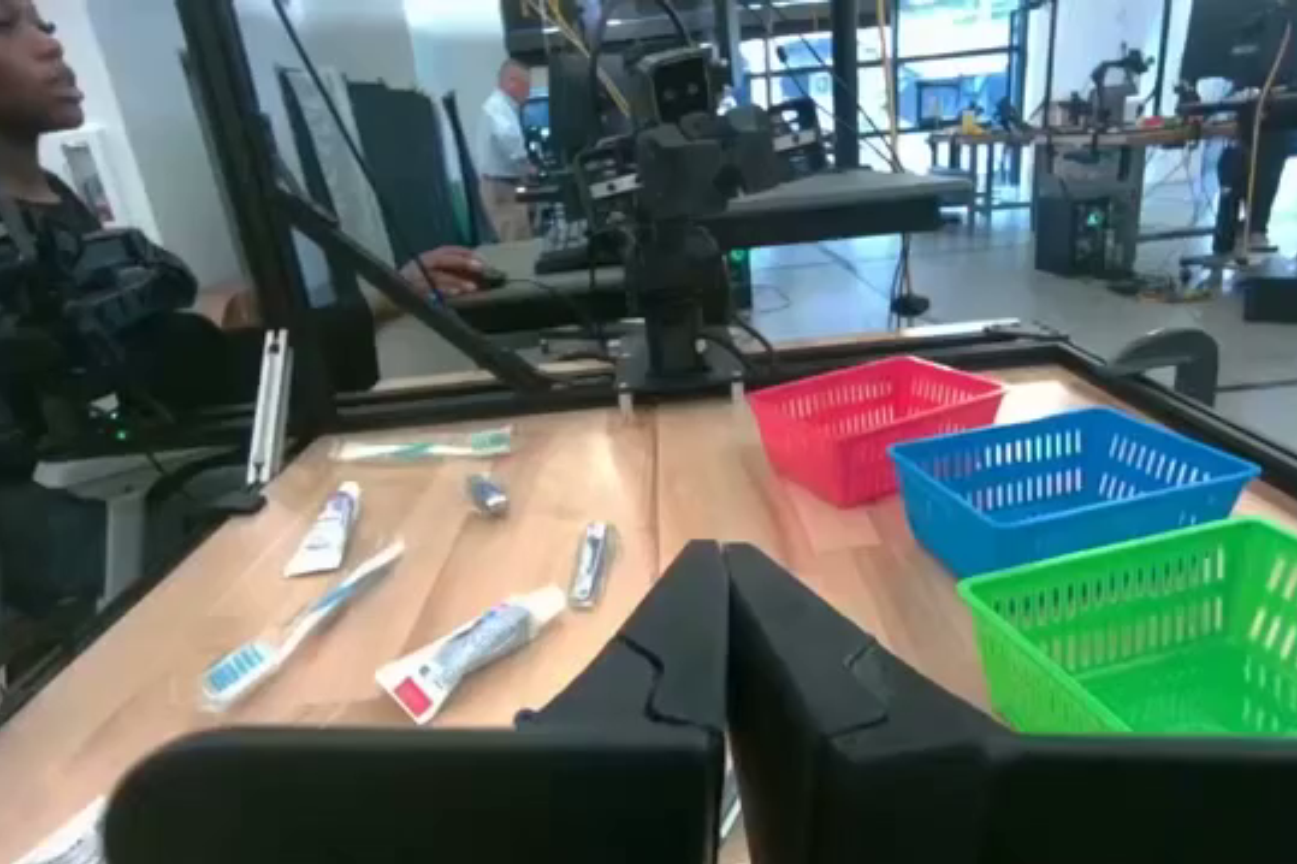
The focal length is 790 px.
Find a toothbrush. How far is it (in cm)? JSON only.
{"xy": [244, 670], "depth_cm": 39.0}
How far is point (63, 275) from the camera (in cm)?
72.2
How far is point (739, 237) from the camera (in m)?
1.074
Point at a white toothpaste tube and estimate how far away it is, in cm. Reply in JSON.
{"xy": [419, 677], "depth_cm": 36.9}
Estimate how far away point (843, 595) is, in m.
0.423
